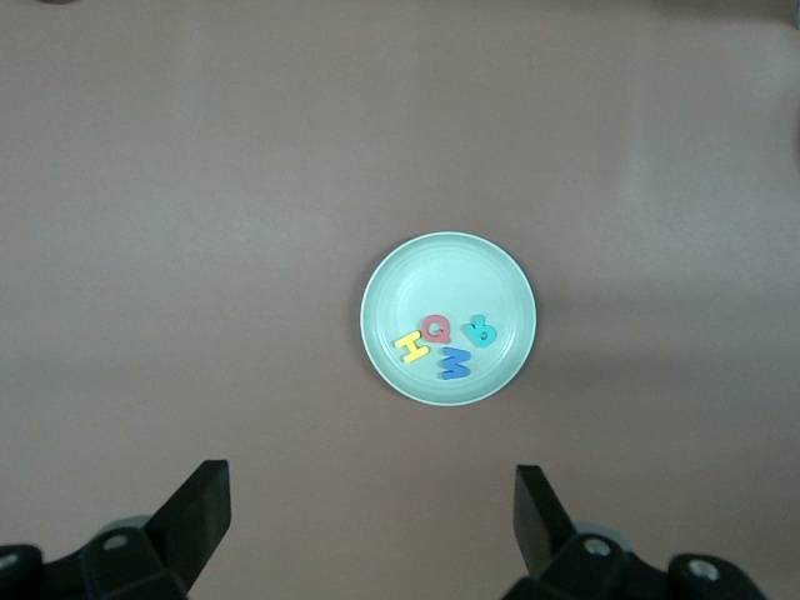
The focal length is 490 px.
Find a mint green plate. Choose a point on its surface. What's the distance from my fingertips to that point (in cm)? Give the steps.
Where the fingertips would meet: pixel (373, 488), depth ≈ 16.4 cm
Mint green plate: pixel (454, 275), depth ≈ 56.9 cm
Forward = object depth − fingertip depth = 56.9 − 16.4 = 40.5 cm
Right of the fingertips ≈ 7.0 cm
Down from the fingertips ≈ -9.7 cm
Total distance = √(forward² + right² + down²) = √(40.5² + 7.0² + (-9.7)²) = 42.2 cm
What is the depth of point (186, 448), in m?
0.592
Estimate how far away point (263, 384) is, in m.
0.585
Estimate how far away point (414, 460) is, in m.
0.592
